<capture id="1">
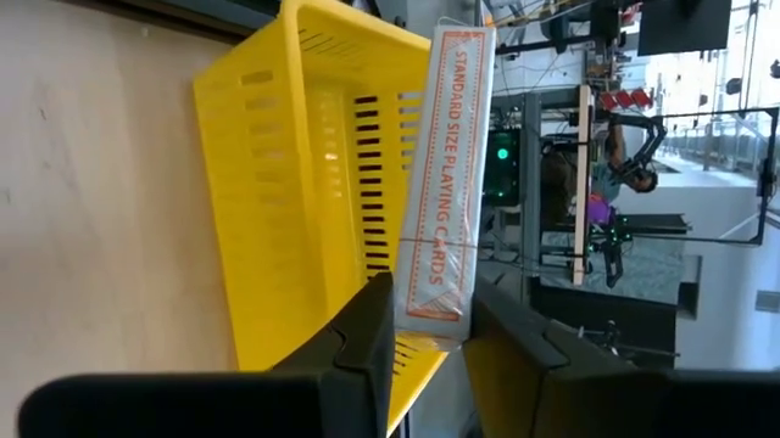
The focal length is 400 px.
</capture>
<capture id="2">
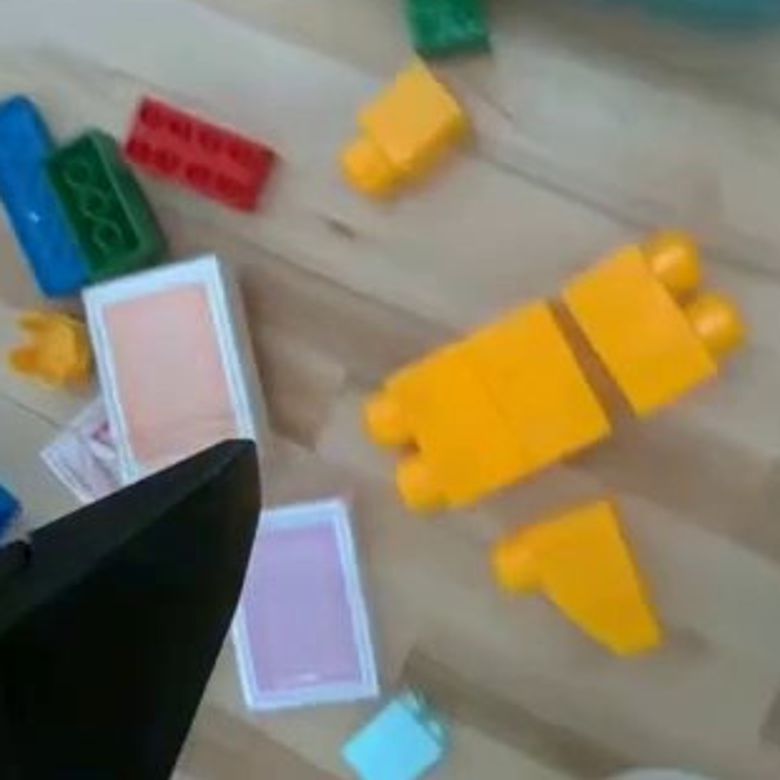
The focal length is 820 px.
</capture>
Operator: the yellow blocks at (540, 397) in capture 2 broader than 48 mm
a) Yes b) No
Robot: a
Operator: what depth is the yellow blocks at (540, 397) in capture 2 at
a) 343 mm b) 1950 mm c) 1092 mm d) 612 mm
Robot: a
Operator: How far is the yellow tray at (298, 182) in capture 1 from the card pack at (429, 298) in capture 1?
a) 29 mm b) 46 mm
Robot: b
